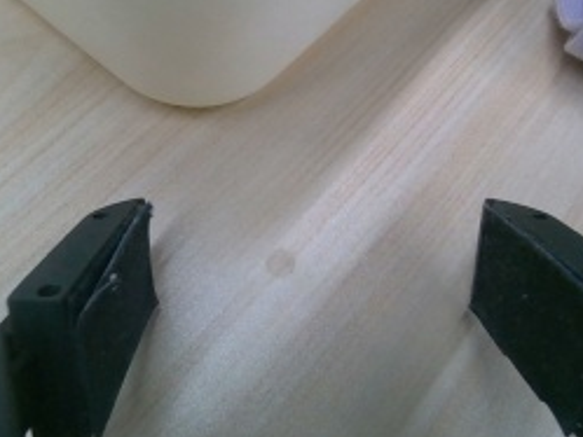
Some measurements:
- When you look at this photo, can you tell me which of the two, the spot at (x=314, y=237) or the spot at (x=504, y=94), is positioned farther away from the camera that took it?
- the spot at (x=504, y=94)
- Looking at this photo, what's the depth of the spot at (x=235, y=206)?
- 11 cm
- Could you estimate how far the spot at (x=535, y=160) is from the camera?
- 13 cm
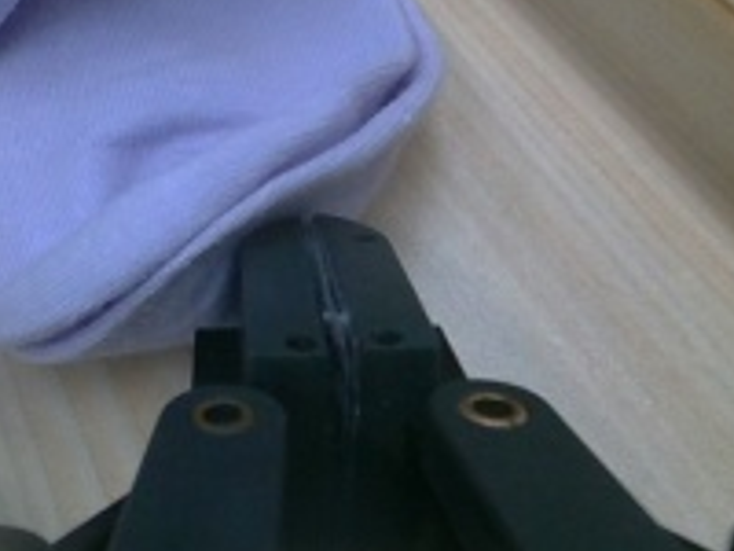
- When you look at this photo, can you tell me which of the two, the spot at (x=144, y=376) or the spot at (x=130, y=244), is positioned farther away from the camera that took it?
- the spot at (x=144, y=376)
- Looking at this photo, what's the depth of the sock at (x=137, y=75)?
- 10 cm
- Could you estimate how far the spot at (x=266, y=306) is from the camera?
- 7 cm
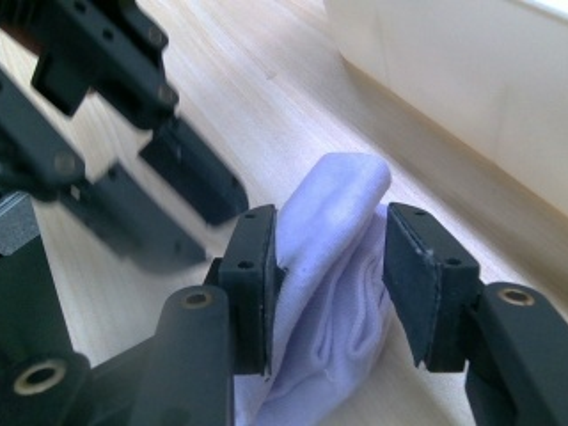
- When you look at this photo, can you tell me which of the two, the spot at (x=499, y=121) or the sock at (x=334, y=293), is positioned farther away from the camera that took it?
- the spot at (x=499, y=121)
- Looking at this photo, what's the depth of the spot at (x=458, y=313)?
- 7 cm
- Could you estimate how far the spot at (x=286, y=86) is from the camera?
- 20 cm
